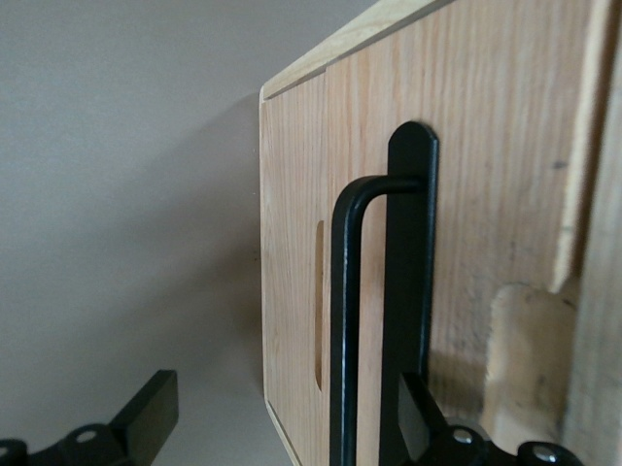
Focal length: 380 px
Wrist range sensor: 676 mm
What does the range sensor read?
676 mm
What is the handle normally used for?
Pulling or sliding something open
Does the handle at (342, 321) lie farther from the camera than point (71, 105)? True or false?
false
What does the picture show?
A close view of a light wooden panel with a black handle on it, beside a plain grey surface, with dark gripper fingers at the bottom edge.
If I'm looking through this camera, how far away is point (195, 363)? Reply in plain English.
Point (195, 363) is at a depth of 38.3 cm.
